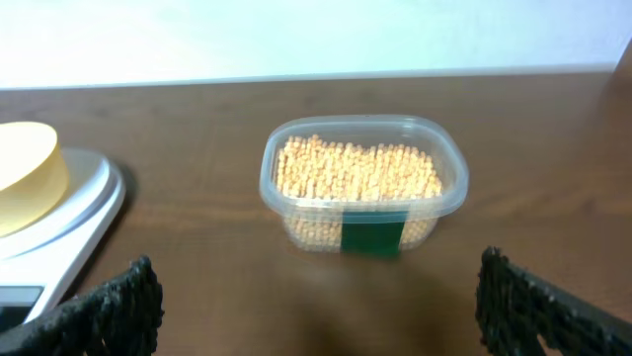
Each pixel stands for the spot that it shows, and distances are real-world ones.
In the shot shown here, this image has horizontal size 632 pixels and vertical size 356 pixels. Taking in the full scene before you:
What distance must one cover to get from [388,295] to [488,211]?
0.14 metres

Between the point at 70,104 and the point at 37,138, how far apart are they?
0.30 meters

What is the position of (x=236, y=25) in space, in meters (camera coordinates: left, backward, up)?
(0.124, -0.516, 0.244)

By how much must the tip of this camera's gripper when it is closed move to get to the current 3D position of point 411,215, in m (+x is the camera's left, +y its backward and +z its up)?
(-0.068, -0.125, 0.008)

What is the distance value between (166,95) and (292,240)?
1.299 ft

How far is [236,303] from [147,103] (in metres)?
0.41

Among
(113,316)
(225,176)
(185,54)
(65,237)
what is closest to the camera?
(113,316)

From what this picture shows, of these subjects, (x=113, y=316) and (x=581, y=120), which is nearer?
(x=113, y=316)

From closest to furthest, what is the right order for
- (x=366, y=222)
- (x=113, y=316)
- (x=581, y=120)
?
(x=113, y=316) < (x=366, y=222) < (x=581, y=120)

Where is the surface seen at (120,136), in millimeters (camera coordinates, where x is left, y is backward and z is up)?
(266, -441, 55)

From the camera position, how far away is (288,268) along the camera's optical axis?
26.7 cm

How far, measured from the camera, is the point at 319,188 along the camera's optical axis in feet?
0.85

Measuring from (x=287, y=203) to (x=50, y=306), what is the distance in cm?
18.8

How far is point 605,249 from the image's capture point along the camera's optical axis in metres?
0.27

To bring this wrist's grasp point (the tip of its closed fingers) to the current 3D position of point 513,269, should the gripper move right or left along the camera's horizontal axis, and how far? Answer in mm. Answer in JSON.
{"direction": "right", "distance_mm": 52}

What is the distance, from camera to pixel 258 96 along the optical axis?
0.53 m

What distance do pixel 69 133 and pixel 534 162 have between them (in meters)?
0.61

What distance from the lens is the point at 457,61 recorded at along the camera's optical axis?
0.57 meters

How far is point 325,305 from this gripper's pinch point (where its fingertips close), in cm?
15.8

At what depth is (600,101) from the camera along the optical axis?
478 millimetres

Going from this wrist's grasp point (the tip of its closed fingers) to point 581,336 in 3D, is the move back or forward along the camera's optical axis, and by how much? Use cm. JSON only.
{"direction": "back", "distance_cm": 3.3}

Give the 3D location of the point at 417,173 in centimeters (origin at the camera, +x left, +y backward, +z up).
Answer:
(-9.0, -27.7, 0.3)

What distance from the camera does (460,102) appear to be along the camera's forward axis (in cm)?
48.6

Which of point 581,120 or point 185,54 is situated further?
point 185,54

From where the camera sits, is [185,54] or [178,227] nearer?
[178,227]

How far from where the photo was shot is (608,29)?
53.7cm

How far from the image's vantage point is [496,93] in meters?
0.51
